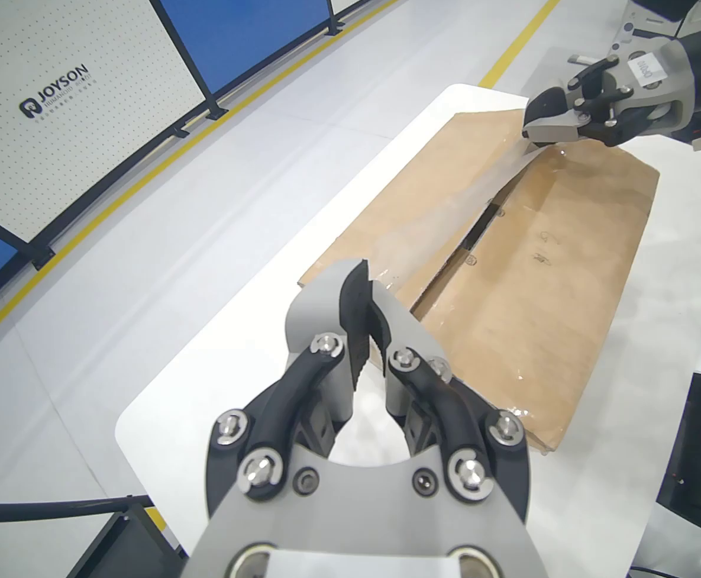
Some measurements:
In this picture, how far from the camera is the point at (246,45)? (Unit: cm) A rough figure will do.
Roughly 195 cm.
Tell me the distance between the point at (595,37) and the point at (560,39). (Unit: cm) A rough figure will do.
roughly 28 cm
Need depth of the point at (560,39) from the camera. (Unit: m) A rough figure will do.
The point at (560,39) sits about 1.77 m away.
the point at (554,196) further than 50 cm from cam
No
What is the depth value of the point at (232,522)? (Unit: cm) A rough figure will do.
The camera is 5 cm from the point at (232,522).
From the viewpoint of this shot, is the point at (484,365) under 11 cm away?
No
